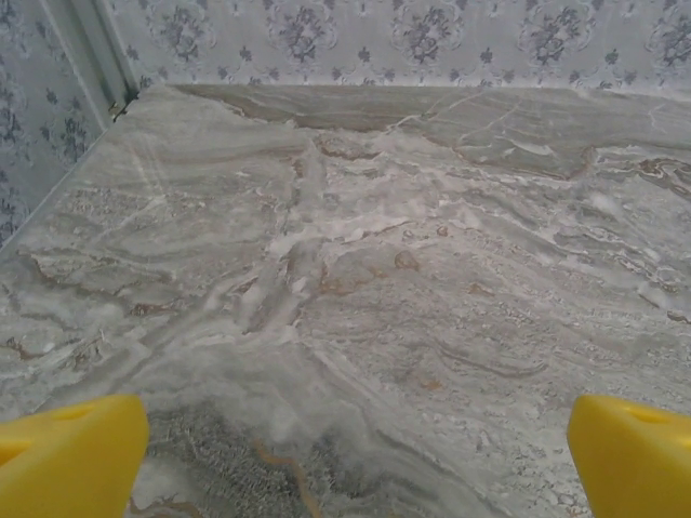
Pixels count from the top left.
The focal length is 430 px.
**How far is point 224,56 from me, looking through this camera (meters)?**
About 0.405m.

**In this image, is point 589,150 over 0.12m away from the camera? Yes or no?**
Yes.

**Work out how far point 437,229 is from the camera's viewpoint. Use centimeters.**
25.2cm, roughly.

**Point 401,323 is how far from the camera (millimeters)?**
The camera is 207mm from point 401,323.

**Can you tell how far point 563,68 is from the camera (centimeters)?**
Point 563,68 sits about 38.9cm away.

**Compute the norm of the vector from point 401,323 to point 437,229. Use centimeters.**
The distance is about 7.2cm.

